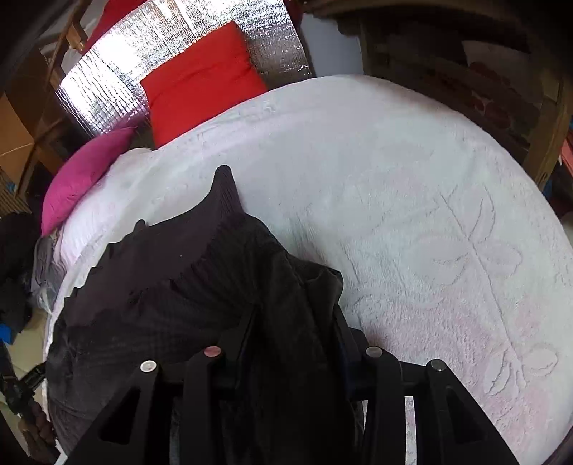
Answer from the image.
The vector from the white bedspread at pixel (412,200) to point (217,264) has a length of 16.4 centimeters.
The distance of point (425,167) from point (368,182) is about 6.7 centimeters.
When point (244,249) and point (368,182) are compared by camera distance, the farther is point (368,182).
